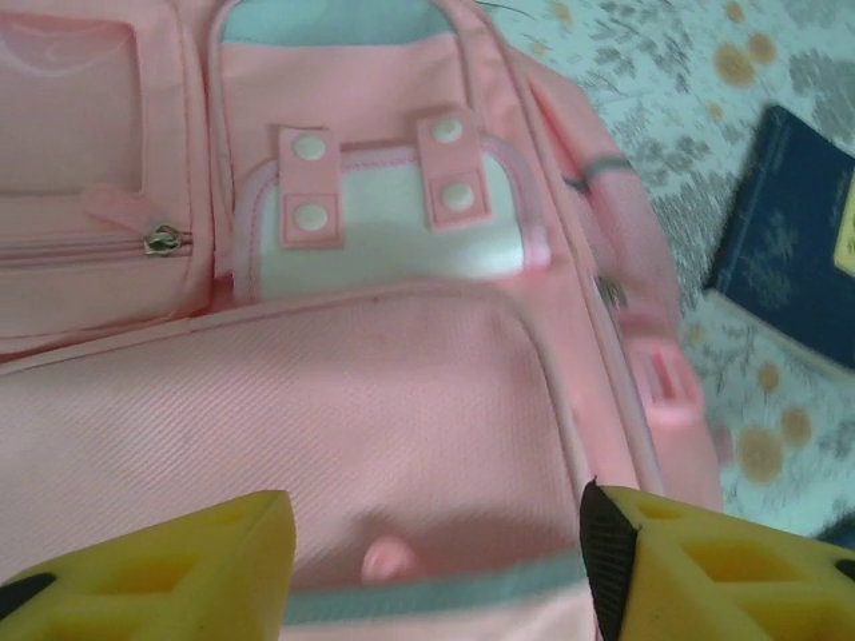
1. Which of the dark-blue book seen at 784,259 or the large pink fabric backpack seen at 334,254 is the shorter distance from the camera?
the large pink fabric backpack
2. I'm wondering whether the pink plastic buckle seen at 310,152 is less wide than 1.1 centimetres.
no
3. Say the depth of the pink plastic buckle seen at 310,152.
215 millimetres
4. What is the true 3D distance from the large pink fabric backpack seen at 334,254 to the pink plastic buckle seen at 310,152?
47 millimetres
